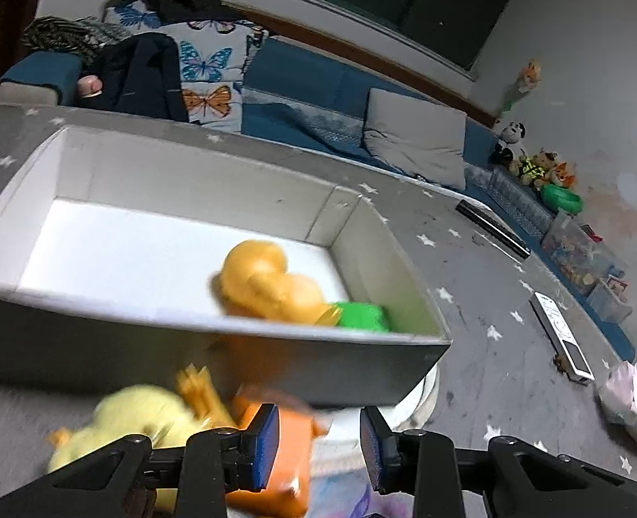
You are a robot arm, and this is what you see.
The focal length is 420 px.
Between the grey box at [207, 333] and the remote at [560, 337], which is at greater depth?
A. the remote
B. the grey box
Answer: A
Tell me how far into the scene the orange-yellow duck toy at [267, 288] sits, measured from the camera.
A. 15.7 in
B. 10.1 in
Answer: B
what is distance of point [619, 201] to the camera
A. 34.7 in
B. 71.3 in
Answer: B
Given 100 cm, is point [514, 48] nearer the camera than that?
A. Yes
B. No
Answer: B
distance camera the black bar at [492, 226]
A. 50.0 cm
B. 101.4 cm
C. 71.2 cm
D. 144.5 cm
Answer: C
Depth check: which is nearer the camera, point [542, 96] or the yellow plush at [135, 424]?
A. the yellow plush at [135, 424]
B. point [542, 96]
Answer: A
